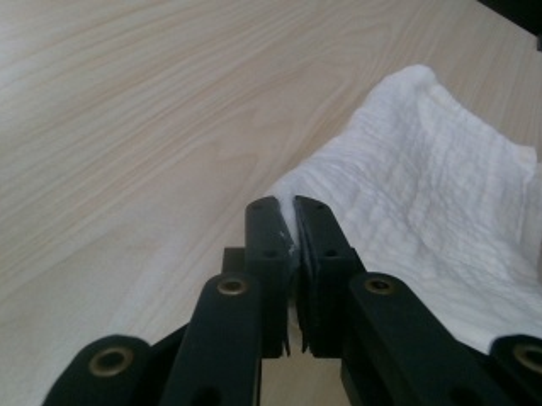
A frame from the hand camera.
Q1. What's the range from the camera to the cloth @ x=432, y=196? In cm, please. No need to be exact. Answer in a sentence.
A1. The cloth @ x=432, y=196 sits 23 centimetres from the camera.

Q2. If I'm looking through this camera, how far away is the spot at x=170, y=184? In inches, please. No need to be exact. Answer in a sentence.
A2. From the viewpoint of this photo, the spot at x=170, y=184 is 7 inches away.

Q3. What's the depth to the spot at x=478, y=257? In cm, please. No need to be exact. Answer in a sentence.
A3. The spot at x=478, y=257 lies at roughly 21 centimetres from the camera.

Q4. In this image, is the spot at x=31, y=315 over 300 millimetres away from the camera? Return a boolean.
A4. False

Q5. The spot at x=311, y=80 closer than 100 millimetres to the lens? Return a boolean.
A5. False

